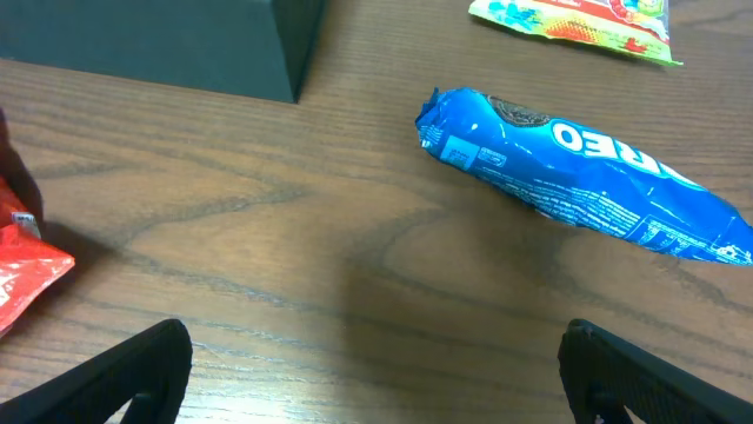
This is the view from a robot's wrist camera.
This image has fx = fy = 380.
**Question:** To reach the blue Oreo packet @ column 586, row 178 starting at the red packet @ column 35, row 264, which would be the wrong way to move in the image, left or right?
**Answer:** left

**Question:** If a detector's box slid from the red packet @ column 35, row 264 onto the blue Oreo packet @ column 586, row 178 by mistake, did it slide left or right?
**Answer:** right

